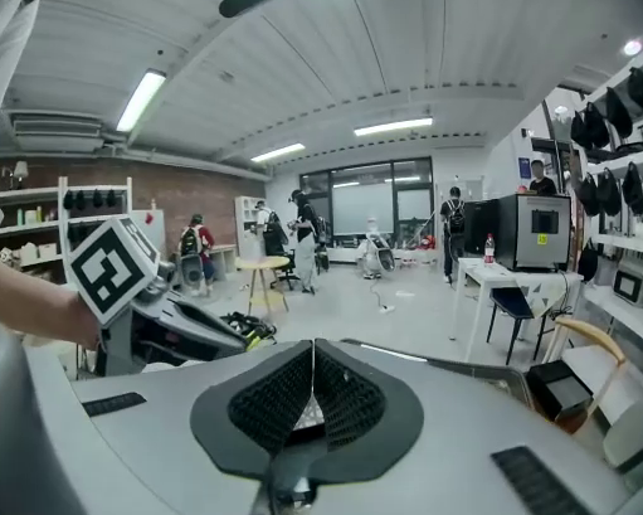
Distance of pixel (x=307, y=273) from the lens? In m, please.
2.87 meters
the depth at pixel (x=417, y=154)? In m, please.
3.72 meters
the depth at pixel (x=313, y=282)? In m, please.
3.00 meters
